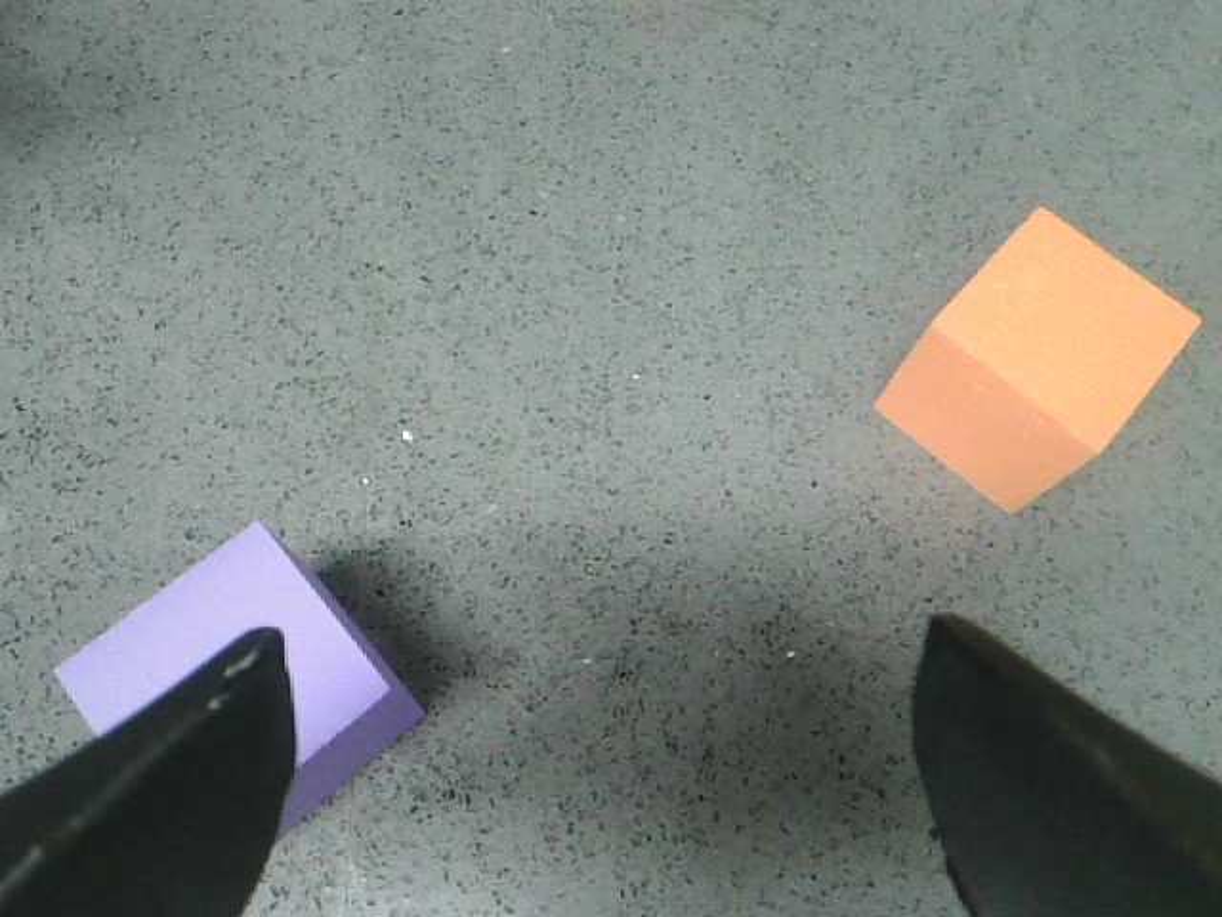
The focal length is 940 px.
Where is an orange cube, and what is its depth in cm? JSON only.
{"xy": [1054, 342], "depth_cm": 28.2}
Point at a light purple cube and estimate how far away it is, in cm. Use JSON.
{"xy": [354, 707], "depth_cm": 23.7}
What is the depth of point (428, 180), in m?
0.368
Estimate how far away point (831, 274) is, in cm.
36.0
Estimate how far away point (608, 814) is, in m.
0.286
